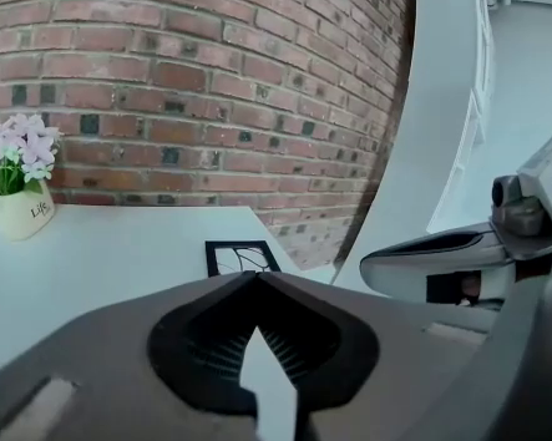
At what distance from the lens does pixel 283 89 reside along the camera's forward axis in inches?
15.24

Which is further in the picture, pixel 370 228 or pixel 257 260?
pixel 370 228

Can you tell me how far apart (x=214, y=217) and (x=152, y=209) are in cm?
13.7

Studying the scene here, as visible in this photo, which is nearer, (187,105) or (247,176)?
(187,105)

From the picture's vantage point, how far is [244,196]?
1.643ft

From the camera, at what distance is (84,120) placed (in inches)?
8.48

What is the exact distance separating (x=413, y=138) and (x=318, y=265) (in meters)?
0.679

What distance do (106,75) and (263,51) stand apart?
0.336 meters

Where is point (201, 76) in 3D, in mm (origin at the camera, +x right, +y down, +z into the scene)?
(-147, -286, 287)

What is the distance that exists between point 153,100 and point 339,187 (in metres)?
0.646

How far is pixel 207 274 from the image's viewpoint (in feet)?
0.851

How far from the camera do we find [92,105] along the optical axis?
210 millimetres

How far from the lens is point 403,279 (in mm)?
115

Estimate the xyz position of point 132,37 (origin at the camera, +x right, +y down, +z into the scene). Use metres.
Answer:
(-0.258, -0.322, 0.179)

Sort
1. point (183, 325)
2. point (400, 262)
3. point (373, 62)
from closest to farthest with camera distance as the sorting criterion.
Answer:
point (183, 325) < point (400, 262) < point (373, 62)

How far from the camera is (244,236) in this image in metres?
0.366

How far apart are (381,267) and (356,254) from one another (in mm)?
794

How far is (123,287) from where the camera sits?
0.641ft

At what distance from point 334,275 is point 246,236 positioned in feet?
2.487

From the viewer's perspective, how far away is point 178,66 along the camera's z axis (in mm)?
255

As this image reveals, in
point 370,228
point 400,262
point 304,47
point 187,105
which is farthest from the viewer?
point 370,228

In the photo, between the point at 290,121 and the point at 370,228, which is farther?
the point at 370,228

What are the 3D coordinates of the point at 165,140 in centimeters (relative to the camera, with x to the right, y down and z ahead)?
(-22.9, -16.1, 32.3)
